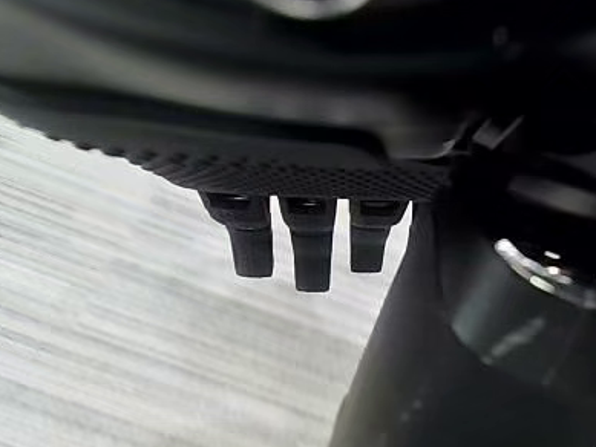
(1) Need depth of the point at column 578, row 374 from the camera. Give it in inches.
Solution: That's 2.6 inches.
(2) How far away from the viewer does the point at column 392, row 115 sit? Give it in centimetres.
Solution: 6.0 centimetres, roughly.
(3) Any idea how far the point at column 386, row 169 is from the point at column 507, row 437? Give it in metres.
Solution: Looks like 0.051 metres.
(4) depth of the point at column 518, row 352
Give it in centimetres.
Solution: Estimated at 6.9 centimetres.
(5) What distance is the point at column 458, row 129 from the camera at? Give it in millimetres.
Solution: Close to 62 millimetres.
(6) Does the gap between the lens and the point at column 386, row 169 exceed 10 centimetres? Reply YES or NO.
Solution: NO
